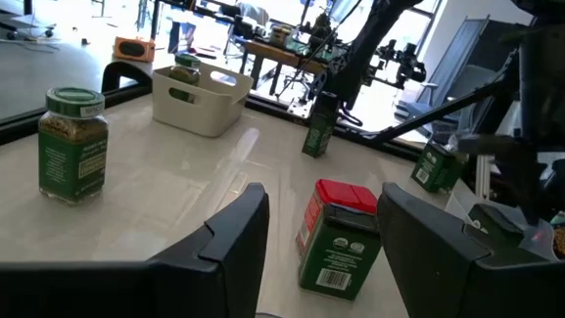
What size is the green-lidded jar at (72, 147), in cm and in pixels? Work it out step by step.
Real span ≈ 12.6 cm
Edge pixels: (72, 88), (72, 204)
Span in the image = 204 − 88 = 116 px
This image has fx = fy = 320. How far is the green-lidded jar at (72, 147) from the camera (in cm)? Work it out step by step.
Depth = focal length × real span / span in the image = 320 × 12.6 / 116 = 34.8 cm
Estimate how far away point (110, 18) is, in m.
3.94
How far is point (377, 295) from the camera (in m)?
0.36
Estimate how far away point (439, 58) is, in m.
3.91
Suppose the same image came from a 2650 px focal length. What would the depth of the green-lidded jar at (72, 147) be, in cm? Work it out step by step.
Depth = focal length × real span / span in the image = 2650 × 12.6 / 116 = 287.8 cm
